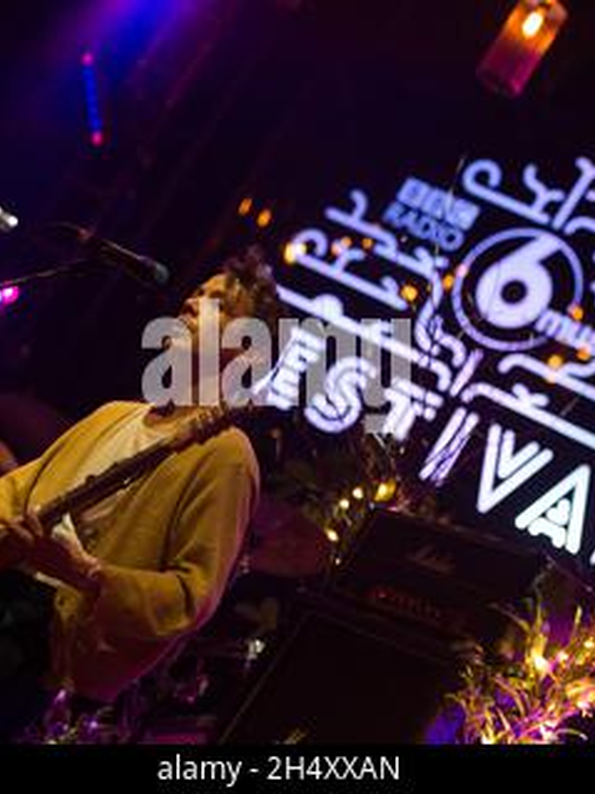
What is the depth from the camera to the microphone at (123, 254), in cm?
321.8
